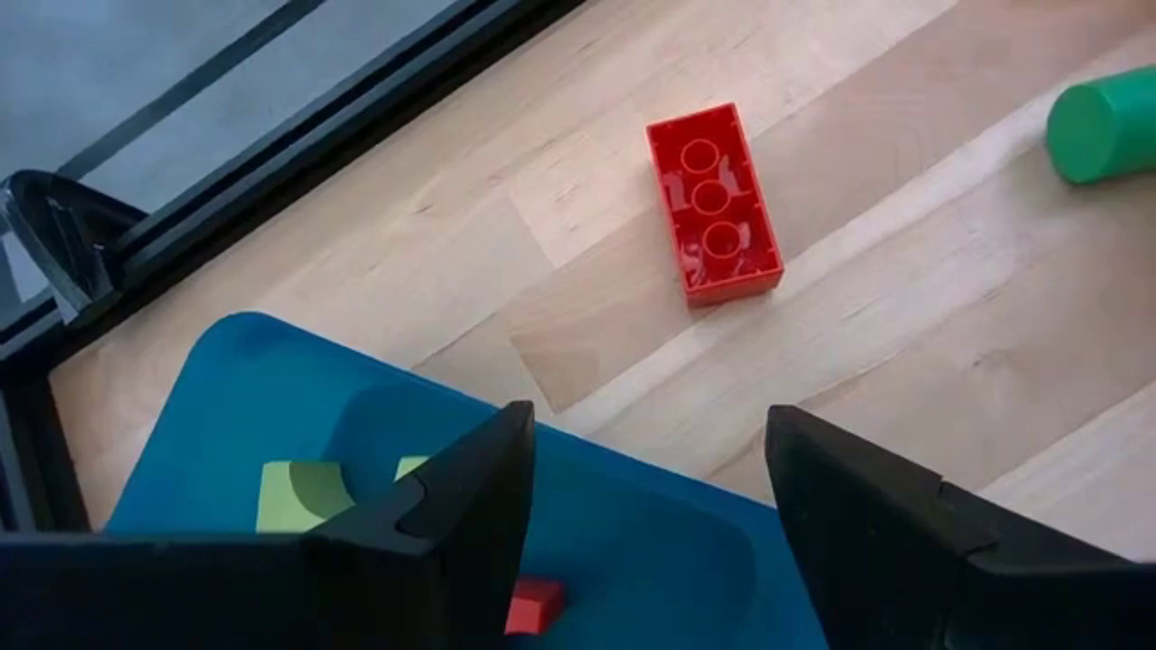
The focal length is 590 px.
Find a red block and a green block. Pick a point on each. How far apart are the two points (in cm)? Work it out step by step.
Red block: pixel (728, 255), depth ≈ 19.2 cm
Green block: pixel (302, 497), depth ≈ 19.0 cm
Gap in the image plane ≈ 16.0 cm
Depth gap = 19.2 − 19.0 = 0.2 cm
Straight-line distance = √(gap in the image plane² + depth gap²) = √(16.0² + 0.2²) = 16.0 cm
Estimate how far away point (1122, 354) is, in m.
0.182
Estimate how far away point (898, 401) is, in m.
0.191
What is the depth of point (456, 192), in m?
0.243
